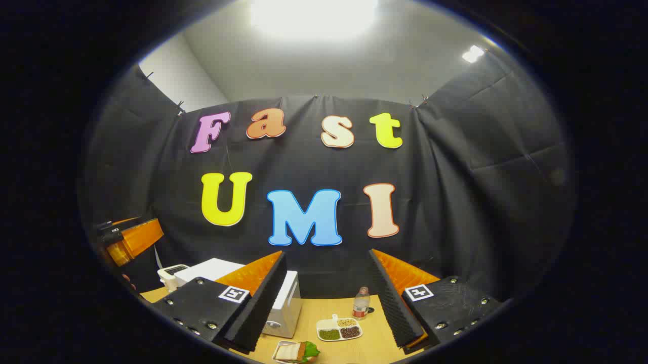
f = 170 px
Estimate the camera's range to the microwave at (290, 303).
approximately 37.6 centimeters
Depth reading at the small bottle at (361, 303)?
approximately 41.7 centimeters
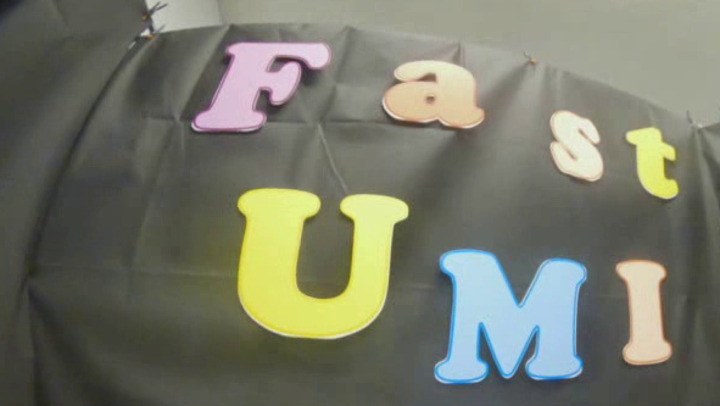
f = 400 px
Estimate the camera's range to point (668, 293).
approximately 77.8 centimeters
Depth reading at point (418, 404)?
approximately 65.6 centimeters
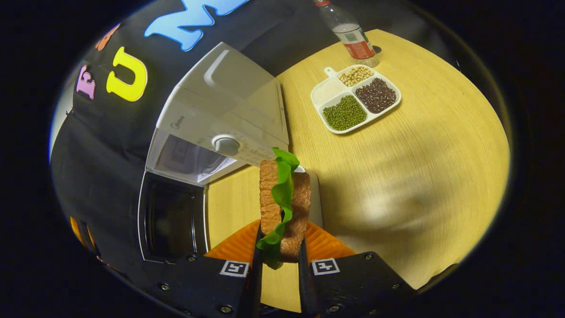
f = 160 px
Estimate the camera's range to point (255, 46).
approximately 36.5 centimeters
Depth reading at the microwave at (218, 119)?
approximately 18.6 centimeters
